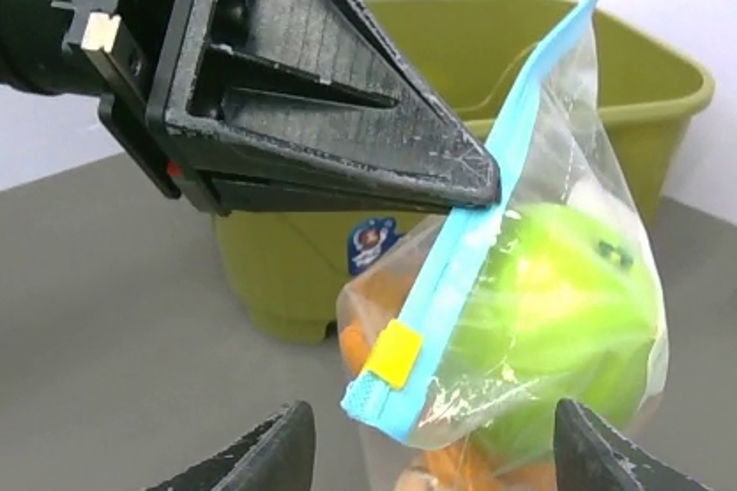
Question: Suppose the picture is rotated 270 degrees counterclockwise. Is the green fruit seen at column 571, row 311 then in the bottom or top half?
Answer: Bottom.

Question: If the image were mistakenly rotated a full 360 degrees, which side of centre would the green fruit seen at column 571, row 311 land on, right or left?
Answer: Right.

